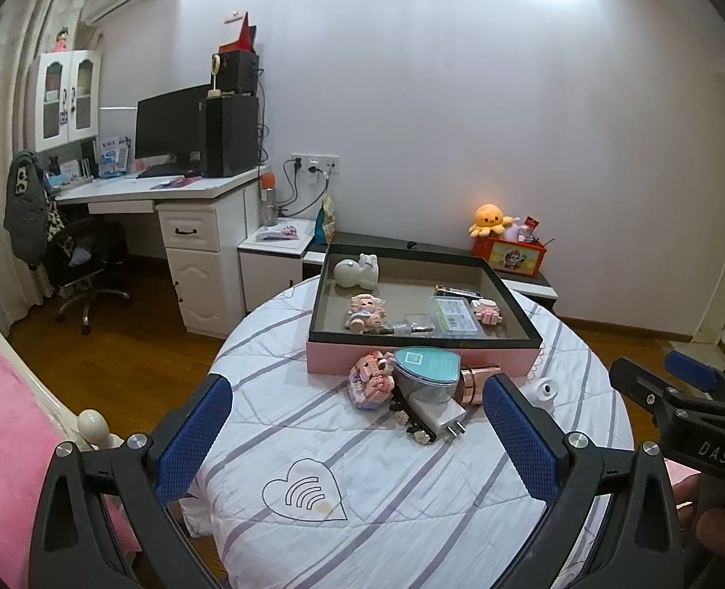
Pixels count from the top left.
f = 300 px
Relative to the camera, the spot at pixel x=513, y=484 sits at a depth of 21.7 centimeters.
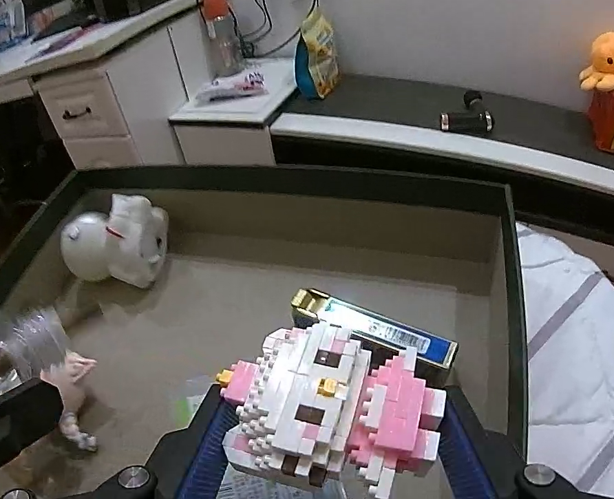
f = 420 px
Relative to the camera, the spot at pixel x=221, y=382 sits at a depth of 10.6 centimeters.
